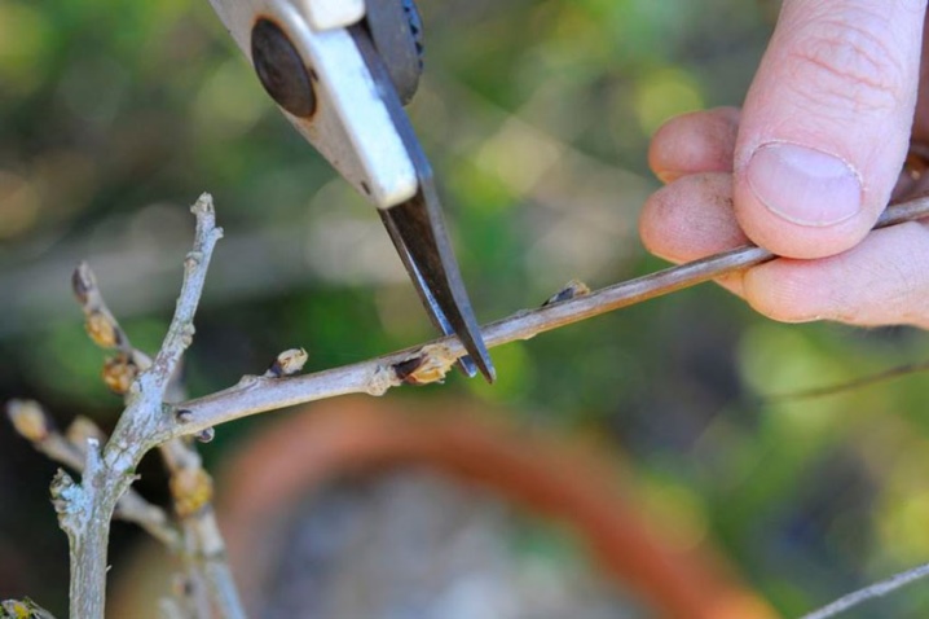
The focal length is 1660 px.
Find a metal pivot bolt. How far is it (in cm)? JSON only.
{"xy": [281, 69], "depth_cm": 21.7}
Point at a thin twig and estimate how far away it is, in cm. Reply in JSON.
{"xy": [76, 459], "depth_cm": 24.2}
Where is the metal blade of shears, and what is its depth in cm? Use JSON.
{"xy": [427, 233], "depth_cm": 21.7}
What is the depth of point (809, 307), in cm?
24.3
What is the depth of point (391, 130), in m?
0.208
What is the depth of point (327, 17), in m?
0.208
